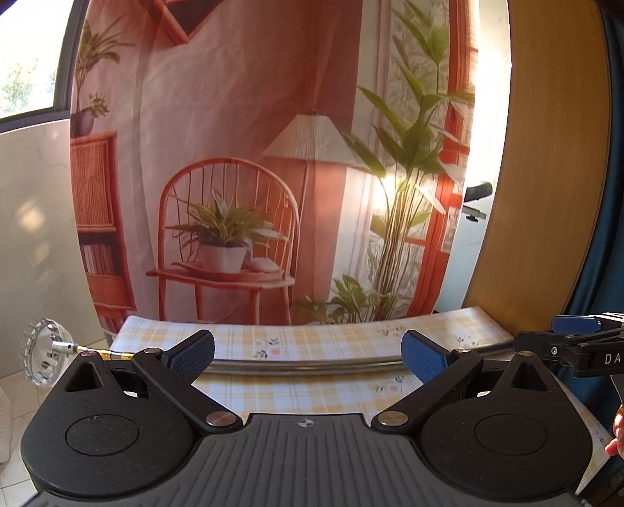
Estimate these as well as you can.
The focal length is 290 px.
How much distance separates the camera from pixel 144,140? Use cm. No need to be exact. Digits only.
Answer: 66
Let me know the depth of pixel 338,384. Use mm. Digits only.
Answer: 476
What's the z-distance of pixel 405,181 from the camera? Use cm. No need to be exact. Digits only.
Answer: 78
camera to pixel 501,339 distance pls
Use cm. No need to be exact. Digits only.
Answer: 61
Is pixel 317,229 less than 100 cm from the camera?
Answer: yes
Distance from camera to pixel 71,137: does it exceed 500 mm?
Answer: yes
